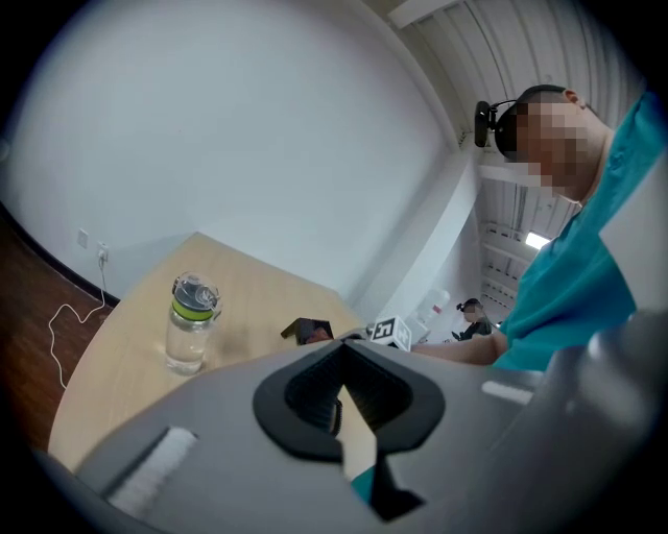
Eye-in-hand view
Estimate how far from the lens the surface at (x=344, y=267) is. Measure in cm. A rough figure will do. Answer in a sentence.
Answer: The surface at (x=344, y=267) lies at roughly 119 cm from the camera.
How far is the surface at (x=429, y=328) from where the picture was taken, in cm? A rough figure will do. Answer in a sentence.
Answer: The depth of the surface at (x=429, y=328) is 164 cm.
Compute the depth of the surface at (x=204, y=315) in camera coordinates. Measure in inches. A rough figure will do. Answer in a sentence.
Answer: The surface at (x=204, y=315) appears at a camera distance of 6 in.
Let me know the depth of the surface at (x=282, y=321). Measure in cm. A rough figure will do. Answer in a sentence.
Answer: The distance between the lens and the surface at (x=282, y=321) is 50 cm.
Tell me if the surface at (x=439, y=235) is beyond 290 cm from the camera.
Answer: No.
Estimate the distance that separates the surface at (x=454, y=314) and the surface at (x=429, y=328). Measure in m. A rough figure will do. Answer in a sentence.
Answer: The segment joining the surface at (x=454, y=314) and the surface at (x=429, y=328) has a length of 2.56 m.
